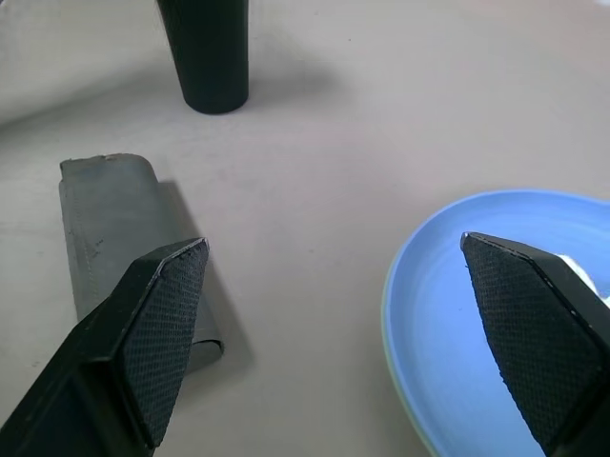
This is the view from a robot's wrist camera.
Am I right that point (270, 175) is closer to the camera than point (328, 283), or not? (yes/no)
no
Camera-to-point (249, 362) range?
18.3 cm
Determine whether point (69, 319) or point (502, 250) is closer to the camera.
point (502, 250)
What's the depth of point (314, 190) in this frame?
26.2 cm
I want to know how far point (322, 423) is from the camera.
16.1 cm
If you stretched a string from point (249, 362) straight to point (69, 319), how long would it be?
10.3 cm
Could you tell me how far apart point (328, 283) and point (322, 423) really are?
7.4 cm
